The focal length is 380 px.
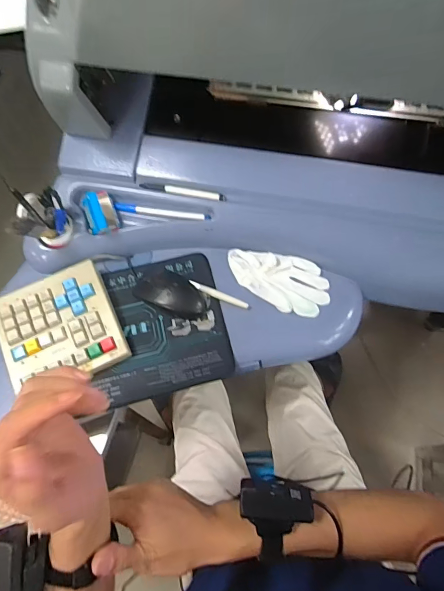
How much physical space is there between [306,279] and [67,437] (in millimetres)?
394

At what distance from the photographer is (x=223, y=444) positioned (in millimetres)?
697

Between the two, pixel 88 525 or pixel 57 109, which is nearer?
pixel 88 525

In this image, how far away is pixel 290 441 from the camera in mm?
708

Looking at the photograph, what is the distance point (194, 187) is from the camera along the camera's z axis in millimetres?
563

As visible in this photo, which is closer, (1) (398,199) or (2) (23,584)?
(2) (23,584)

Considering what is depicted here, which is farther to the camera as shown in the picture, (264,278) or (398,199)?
(398,199)

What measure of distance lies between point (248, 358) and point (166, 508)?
0.790 feet

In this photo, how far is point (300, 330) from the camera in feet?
1.831

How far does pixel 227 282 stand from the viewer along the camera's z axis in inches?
22.83

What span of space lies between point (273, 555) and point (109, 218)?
48.4cm

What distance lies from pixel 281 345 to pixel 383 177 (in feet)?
1.145

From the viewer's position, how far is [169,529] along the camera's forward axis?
1.159ft

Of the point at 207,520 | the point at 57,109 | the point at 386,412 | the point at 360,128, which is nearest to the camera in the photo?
the point at 207,520

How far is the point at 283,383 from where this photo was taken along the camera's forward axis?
0.754 m

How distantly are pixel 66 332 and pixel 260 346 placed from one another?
0.903ft

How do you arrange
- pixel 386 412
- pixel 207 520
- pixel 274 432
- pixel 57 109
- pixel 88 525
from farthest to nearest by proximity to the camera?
pixel 386 412 > pixel 274 432 > pixel 57 109 > pixel 207 520 > pixel 88 525

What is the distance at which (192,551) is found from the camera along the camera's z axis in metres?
0.355

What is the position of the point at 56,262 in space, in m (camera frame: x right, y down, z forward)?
(-0.261, -0.052, 0.596)

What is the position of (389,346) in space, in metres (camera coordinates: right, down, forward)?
(0.697, 0.214, 1.579)

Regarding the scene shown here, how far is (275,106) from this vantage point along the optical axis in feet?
1.862

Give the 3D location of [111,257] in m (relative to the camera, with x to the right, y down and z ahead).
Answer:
(-0.176, -0.060, 0.601)

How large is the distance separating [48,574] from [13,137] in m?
1.047
